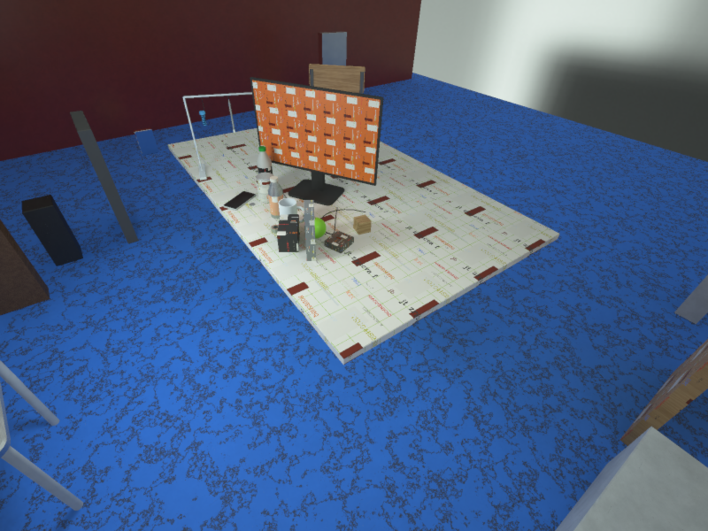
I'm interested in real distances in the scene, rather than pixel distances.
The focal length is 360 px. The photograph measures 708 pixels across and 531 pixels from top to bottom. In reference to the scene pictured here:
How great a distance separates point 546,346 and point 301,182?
144.9cm

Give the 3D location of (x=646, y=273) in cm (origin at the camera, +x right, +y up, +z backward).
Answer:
(184.7, -5.3, -226.8)

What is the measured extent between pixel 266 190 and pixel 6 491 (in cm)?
139.2

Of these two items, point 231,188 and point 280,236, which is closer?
point 280,236

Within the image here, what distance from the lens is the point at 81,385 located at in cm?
154.3

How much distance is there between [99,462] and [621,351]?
7.644ft

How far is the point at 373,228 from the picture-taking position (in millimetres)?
1420

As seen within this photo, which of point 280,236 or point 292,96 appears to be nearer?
point 280,236

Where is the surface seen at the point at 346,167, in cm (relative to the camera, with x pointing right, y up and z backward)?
(-3.1, 40.5, -148.6)

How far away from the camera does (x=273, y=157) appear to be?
159.9 centimetres

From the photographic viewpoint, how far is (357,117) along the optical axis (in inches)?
52.84

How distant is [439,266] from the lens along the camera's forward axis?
1253mm

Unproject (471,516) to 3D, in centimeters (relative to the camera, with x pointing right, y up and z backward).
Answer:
(40.0, -85.6, -122.5)

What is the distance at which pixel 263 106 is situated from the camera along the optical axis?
4.817ft

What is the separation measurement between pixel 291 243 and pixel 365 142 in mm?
494

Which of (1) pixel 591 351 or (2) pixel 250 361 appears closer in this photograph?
(2) pixel 250 361

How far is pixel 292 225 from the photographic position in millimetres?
1284

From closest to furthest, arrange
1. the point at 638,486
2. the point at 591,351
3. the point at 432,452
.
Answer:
1. the point at 638,486
2. the point at 432,452
3. the point at 591,351

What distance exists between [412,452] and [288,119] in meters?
1.40

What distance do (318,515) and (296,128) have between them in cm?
143.1

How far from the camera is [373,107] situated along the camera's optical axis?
4.254 ft

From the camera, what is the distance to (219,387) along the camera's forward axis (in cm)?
156.1

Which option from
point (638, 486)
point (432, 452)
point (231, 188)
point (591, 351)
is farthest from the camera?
point (591, 351)
